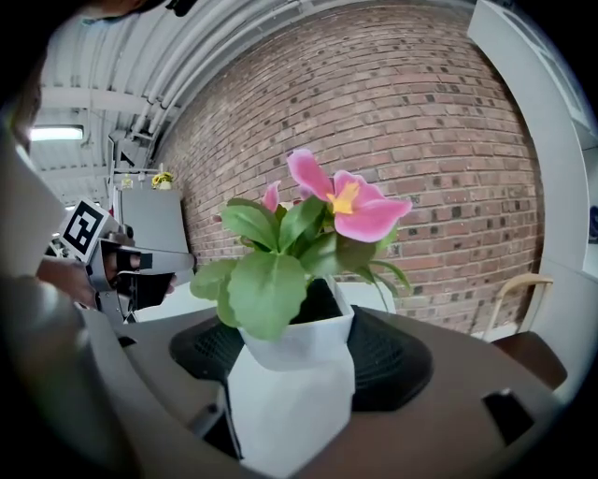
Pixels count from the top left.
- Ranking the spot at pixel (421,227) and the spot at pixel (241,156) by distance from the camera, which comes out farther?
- It would be the spot at pixel (241,156).
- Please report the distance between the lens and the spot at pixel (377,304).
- It's 14.3 inches away.
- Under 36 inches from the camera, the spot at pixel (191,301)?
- yes
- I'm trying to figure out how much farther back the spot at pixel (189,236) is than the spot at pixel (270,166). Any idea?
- Around 19.1 inches deeper.
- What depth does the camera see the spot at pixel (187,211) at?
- The depth is 42.8 inches.
